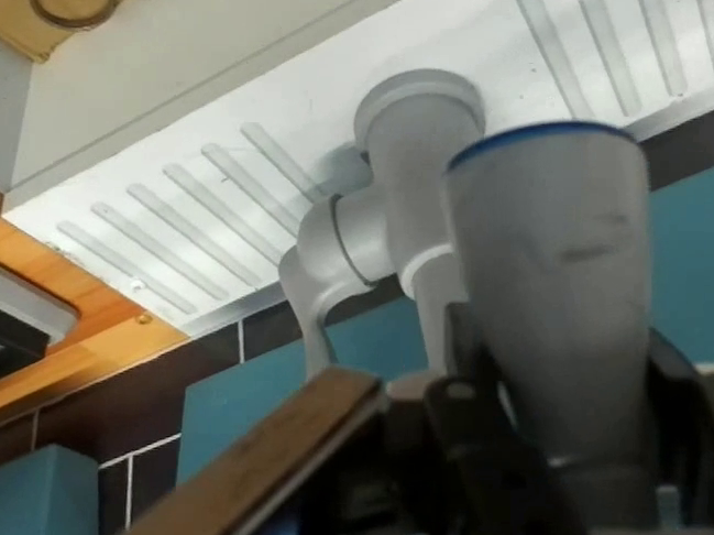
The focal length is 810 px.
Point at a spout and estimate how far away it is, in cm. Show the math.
Position in the image: (553, 235)
Edges: (475, 327), (651, 323)
Apparent span = √((651 - 475)² + (327 - 323)²) = 176 px
Physical span ≈ 3.2 cm
Depth = focal length × physical span / apparent span = 810 × 3.2 / 176 = 14.7 cm
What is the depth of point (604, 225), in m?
0.14
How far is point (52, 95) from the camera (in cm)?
35.1
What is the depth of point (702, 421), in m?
0.12
